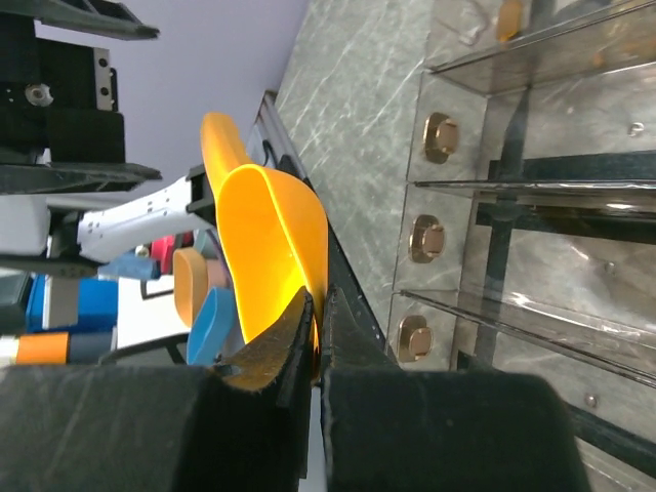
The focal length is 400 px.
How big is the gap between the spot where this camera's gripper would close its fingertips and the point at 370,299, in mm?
289

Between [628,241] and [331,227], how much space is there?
342 mm

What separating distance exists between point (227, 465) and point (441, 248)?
288 mm

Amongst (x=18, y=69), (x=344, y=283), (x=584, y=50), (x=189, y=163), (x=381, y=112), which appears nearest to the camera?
(x=584, y=50)

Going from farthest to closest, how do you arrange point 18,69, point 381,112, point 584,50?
point 381,112
point 18,69
point 584,50

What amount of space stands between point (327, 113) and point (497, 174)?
309 millimetres

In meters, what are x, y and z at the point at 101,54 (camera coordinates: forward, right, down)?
(0.293, -0.172, -0.139)

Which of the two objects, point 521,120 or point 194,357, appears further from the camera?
point 194,357

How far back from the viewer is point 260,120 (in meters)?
0.77

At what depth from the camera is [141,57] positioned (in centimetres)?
65.6

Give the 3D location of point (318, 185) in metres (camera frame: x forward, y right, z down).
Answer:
(0.558, -0.024, -0.081)

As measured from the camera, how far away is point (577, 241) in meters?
0.25

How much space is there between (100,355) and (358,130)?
96.00 inches

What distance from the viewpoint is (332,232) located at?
1.690 ft

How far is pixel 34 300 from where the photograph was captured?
7.543 ft

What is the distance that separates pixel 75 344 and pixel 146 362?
46.52 inches

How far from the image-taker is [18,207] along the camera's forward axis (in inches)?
17.96

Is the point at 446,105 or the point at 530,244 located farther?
the point at 446,105

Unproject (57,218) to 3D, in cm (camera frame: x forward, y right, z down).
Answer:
(55.3, -38.5, -3.5)

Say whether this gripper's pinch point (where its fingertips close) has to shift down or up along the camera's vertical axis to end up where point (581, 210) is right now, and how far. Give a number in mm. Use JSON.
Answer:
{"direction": "up", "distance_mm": 39}

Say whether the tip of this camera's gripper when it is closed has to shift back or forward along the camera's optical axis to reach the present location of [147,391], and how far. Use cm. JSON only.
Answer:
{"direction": "back", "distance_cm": 11.7}

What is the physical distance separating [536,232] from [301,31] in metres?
0.54

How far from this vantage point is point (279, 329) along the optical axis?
0.322ft

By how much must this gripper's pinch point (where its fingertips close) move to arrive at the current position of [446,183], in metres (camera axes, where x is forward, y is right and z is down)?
(0.118, 0.078, -0.058)

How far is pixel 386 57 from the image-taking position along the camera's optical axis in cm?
43.7

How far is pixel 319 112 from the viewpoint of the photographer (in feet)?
1.87

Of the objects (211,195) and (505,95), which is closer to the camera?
(505,95)
